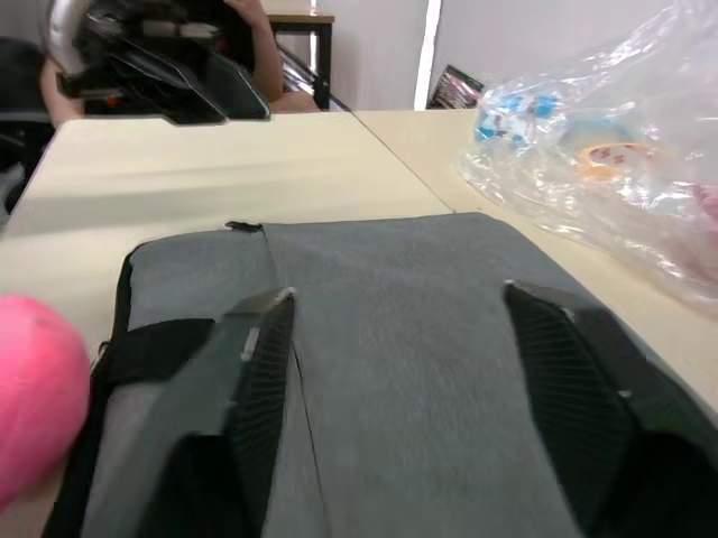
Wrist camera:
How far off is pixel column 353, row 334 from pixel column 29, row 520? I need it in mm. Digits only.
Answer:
142
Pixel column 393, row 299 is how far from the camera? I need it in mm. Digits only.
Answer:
250
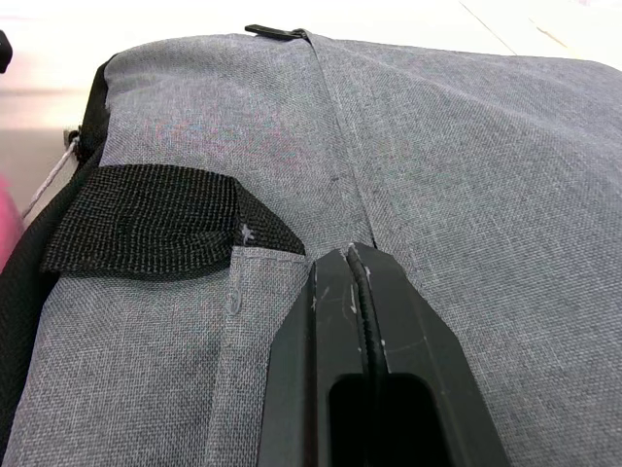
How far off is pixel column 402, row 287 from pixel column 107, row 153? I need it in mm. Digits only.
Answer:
98
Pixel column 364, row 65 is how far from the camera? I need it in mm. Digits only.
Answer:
141
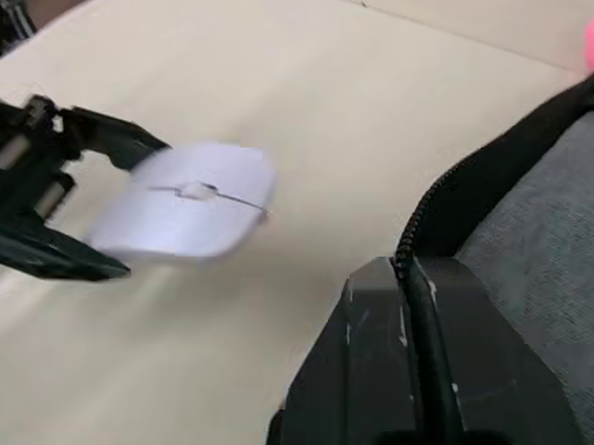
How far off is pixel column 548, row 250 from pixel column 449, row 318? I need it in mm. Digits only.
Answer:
51
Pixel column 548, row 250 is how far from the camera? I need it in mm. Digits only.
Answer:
107
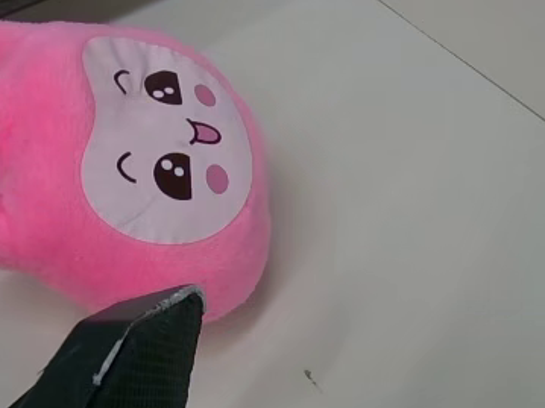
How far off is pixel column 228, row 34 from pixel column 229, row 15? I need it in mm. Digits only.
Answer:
11
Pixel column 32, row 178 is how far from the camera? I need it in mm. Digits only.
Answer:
156
